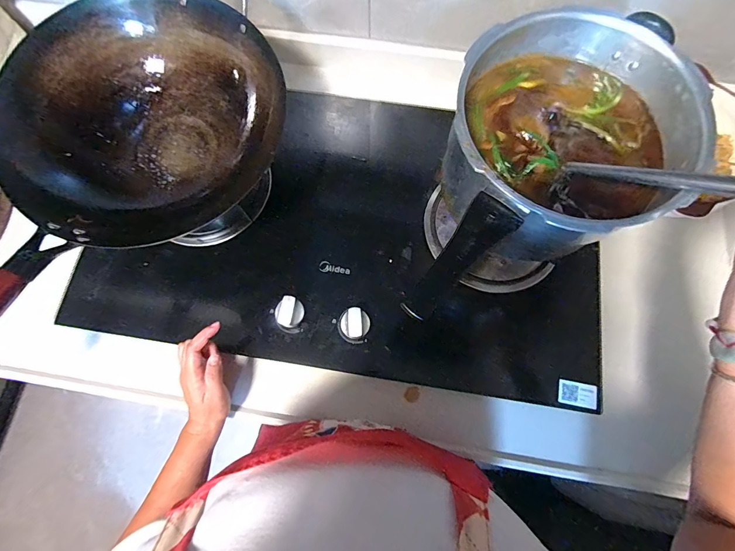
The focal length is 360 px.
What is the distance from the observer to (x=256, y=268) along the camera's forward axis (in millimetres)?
534

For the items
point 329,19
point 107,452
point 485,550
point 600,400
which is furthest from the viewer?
point 107,452

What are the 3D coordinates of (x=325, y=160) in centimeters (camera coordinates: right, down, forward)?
(-6.5, -17.7, 55.4)

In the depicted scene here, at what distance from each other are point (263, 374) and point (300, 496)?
270 mm

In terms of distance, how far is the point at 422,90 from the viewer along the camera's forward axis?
1.948ft

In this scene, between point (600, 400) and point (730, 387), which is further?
point (600, 400)

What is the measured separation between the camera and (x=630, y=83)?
1.269 ft

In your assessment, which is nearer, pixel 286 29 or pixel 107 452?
pixel 286 29

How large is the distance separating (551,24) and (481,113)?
116mm

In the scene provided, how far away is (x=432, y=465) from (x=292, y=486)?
0.324 feet

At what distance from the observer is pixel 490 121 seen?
377 mm

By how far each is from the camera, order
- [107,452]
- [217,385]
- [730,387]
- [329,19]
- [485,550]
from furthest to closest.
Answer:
[107,452] → [329,19] → [217,385] → [730,387] → [485,550]

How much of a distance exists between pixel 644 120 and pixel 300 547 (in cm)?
49.6

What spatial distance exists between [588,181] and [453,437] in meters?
0.34

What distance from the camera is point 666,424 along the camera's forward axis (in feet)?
1.48

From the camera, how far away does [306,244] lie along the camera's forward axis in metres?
0.53

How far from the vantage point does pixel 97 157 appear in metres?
0.47

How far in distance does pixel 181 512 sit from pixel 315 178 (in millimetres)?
432

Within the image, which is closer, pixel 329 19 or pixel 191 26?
pixel 191 26

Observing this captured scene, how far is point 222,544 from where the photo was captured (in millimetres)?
213

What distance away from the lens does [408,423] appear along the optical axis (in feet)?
1.56

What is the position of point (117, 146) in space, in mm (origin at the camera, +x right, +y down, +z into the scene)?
(-338, -175, 487)

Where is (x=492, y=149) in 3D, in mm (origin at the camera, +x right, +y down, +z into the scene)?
(129, -130, 370)
